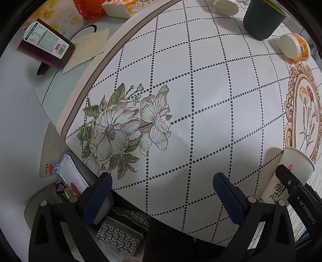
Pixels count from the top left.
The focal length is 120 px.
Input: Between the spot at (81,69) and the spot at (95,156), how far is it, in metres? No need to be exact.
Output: approx 0.18 metres
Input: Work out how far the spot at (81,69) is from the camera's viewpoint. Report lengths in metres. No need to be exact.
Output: 0.18 metres.
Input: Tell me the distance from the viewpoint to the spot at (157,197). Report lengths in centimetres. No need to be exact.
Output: Approximately 16 centimetres.
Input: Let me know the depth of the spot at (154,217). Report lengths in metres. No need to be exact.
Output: Approximately 0.16 metres.
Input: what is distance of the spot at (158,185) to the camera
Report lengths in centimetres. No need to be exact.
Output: Looks like 16 centimetres.
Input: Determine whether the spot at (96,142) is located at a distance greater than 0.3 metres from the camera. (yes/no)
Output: No
